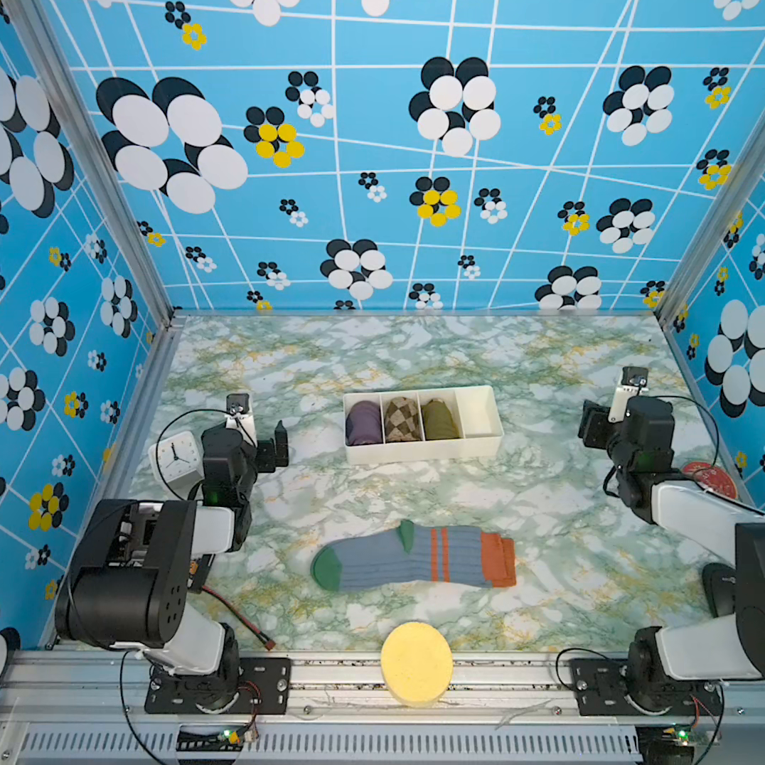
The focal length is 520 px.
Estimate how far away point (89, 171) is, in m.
0.945
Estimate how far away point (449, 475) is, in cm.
96.2
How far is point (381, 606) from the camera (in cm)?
82.5
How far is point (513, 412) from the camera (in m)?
1.057
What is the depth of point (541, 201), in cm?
104.0
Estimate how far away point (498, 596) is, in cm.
83.2
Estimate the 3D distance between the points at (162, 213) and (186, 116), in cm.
22.2
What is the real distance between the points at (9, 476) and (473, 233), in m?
0.927
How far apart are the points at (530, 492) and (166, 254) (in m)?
0.894
